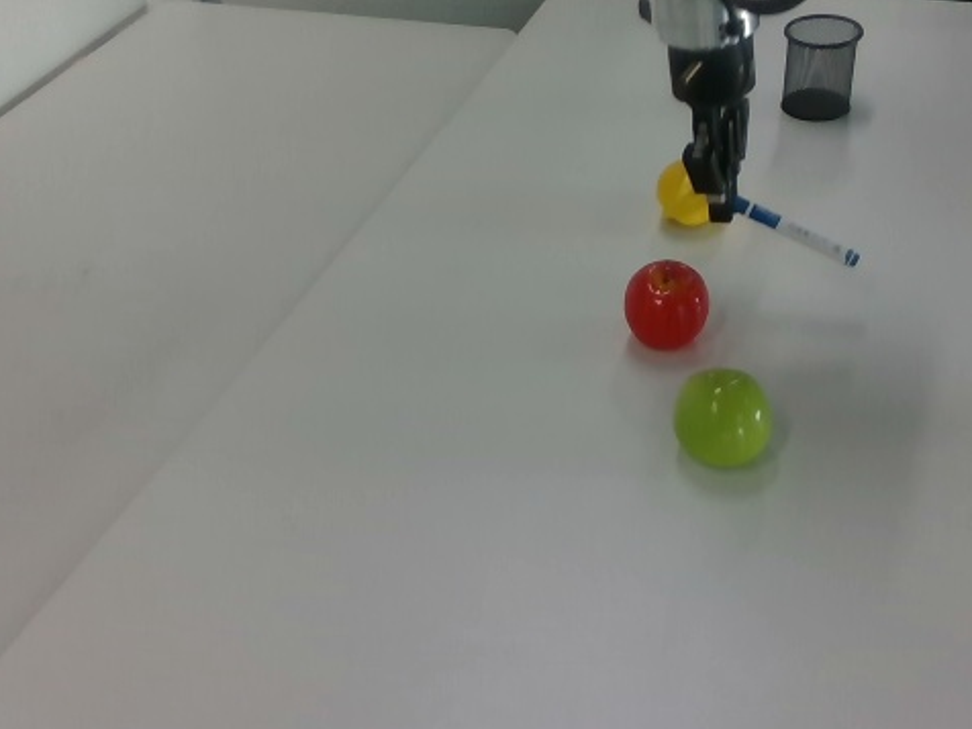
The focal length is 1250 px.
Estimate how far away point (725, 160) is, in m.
1.129
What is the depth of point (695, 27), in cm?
105.0
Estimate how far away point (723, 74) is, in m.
1.074
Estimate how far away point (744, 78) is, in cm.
108.4
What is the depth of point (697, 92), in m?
1.088
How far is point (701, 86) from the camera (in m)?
1.083
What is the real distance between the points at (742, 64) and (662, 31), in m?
0.074
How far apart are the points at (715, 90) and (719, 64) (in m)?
0.024
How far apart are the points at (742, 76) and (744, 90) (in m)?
0.014
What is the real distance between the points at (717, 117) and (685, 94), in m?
0.035
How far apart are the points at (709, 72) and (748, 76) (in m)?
0.038
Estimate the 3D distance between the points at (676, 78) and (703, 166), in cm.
8.1
